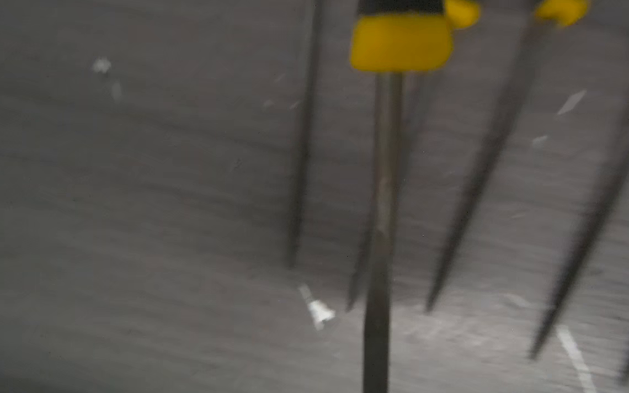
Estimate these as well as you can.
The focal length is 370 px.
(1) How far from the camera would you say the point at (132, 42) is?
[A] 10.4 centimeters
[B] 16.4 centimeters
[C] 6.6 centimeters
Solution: [B] 16.4 centimeters
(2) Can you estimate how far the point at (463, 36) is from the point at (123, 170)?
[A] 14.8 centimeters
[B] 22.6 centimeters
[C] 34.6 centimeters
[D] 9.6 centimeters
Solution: [A] 14.8 centimeters
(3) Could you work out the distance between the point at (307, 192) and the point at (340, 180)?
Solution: 1.4 centimeters
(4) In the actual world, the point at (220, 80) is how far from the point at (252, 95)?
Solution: 1.4 centimeters
